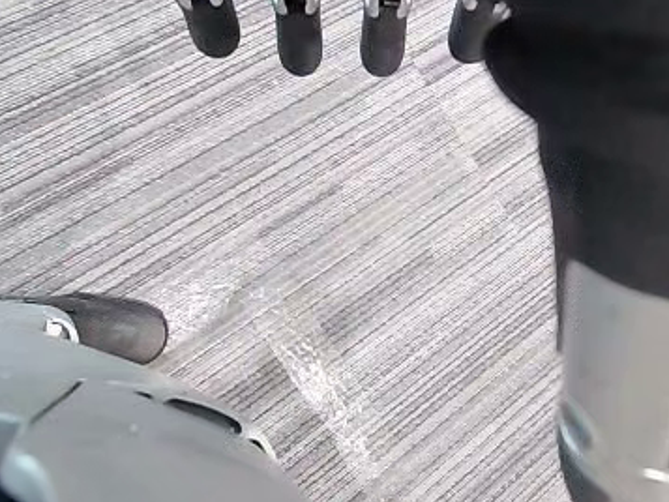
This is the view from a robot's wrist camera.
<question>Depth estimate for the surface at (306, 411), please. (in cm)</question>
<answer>The z-distance from the camera to the surface at (306, 411) is 56.2 cm.</answer>
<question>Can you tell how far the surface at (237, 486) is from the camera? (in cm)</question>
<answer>From the viewpoint of this photo, the surface at (237, 486) is 17.7 cm away.</answer>
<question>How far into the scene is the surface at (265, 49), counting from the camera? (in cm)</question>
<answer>The estimated depth of the surface at (265, 49) from the camera is 54.7 cm.</answer>
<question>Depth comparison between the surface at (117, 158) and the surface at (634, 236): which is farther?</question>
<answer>Of the surface at (117, 158) and the surface at (634, 236), the more remote from the camera is the surface at (117, 158).</answer>
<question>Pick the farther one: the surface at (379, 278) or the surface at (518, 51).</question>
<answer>Of the surface at (379, 278) and the surface at (518, 51), the more remote from the camera is the surface at (379, 278).</answer>
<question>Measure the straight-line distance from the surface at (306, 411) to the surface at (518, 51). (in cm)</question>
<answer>From the surface at (306, 411) to the surface at (518, 51) it is 52.9 cm.</answer>
